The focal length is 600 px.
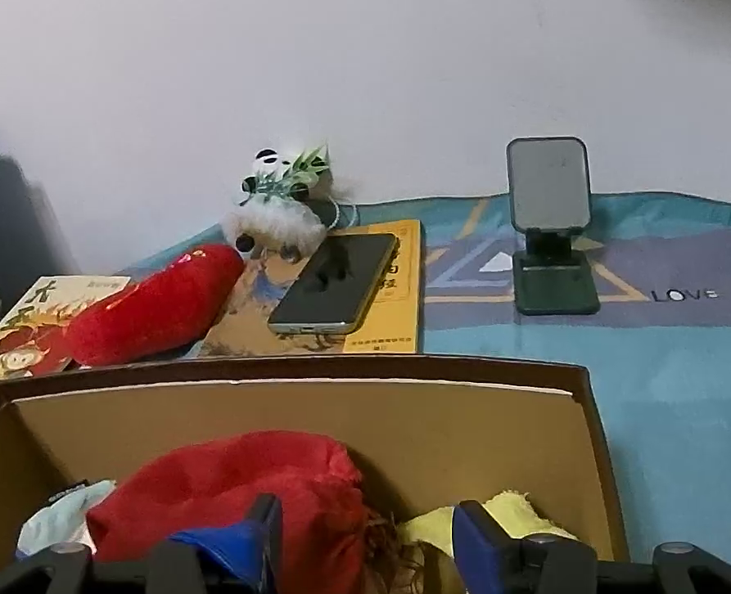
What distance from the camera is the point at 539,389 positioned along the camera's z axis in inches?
10.09

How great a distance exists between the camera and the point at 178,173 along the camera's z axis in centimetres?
66.5

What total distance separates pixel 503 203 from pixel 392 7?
9.06 inches

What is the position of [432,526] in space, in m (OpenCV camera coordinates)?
(0.031, 0.105, 0.267)

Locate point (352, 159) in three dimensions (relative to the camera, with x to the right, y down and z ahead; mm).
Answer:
(-14, -144, 629)

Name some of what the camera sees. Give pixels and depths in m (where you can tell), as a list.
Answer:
- red plush (153, 311): 0.509 m
- yellow cloth (521, 524)
- brown cardboard box (292, 372): 0.289 m
- red cloth bag (243, 491)
- phone stand (550, 221): 0.494 m

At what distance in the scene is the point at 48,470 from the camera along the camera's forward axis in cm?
33.0

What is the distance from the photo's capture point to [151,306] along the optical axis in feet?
1.673

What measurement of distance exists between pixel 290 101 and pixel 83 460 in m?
0.417

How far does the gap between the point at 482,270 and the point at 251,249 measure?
9.23 inches

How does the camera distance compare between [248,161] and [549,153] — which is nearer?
[549,153]

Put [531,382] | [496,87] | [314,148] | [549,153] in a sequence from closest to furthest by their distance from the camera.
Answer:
[531,382]
[549,153]
[496,87]
[314,148]

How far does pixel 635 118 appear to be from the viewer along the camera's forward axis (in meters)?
0.548

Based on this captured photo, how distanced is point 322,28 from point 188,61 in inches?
5.86

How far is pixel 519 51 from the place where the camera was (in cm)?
54.1

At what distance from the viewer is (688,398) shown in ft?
1.201

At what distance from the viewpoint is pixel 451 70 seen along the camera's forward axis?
563 mm

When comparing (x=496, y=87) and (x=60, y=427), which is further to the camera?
(x=496, y=87)
